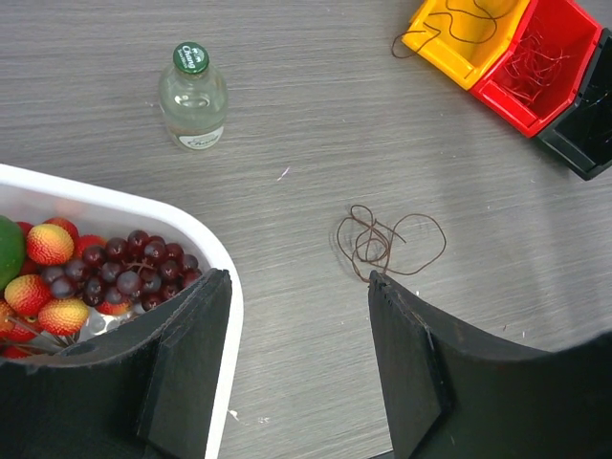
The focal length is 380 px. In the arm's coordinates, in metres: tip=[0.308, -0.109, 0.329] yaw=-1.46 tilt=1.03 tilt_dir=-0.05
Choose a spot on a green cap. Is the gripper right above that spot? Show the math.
Green cap: at (191, 58)
Going straight down, the gripper lands at: (236, 281)
Error right in the image ≈ -0.051 m
Error up in the image ≈ 0.172 m
Image right, in the arm's axes = (cos(yaw), sin(yaw)) = (cos(-1.46), sin(-1.46)) = (0.111, -0.994)
Image up, in the arm's axes = (-sin(yaw), cos(yaw)) = (0.994, 0.111)
Move = error right × image right + error up × image up = -0.051 × (0.111, -0.994) + 0.172 × (0.994, 0.111) = (0.165, 0.070) m
Goal = tip + move = (0.308, -0.109) + (0.165, 0.070) = (0.473, -0.039) m
Distance to move = √(0.165² + 0.070²) = 0.179 m
Lined up (within 0.02 m)? 0.179 ≥ 0.02, so no
